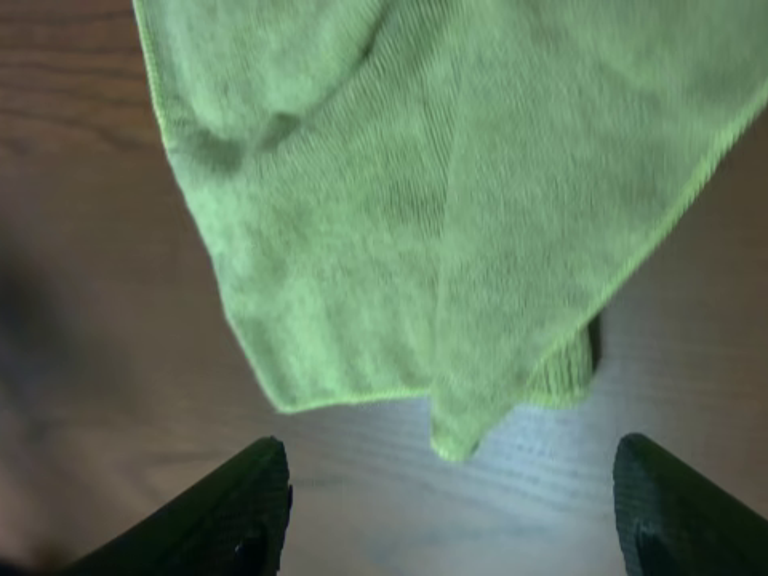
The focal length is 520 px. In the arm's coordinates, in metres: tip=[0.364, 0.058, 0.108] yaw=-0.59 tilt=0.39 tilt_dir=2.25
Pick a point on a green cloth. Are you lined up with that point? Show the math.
Green cloth: at (444, 157)
Spot straight below the gripper: (552, 298)
Error right in the image ~ -0.046 m
Error up in the image ~ 0.047 m
Image right, in the arm's axes = (cos(yaw), sin(yaw)) = (cos(-0.59), sin(-0.59)) = (0.831, -0.556)
Image up, in the arm's axes = (-sin(yaw), cos(yaw)) = (0.556, 0.831)
Move = error right * image right + error up * image up = -0.046 * (0.831, -0.556) + 0.047 * (0.556, 0.831) = (-0.012, 0.065) m
Goal = tip + move = (0.364, 0.058) + (-0.012, 0.065) = (0.352, 0.123) m
Length of the move = sqrt((-0.012)**2 + 0.065**2) = 0.066 m
Lined up (within 0.02 m)? 0.066 >= 0.02, so no
